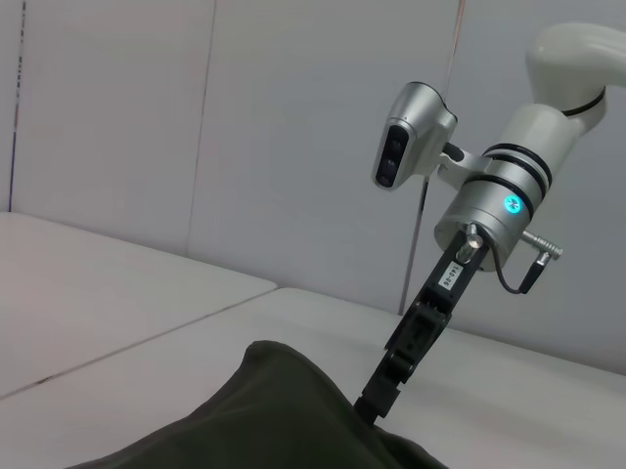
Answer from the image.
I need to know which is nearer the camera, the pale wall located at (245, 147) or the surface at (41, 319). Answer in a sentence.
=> That's the surface at (41, 319).
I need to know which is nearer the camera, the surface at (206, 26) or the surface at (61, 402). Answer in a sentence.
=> That's the surface at (61, 402).
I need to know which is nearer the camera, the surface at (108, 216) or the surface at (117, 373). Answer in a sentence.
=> That's the surface at (117, 373).
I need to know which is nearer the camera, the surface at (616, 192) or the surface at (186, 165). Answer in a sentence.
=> That's the surface at (616, 192).
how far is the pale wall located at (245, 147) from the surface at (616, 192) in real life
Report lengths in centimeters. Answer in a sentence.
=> It comes to 51.9 centimeters.
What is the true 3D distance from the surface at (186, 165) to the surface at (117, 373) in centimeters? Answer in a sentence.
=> It comes to 50.0 centimeters.
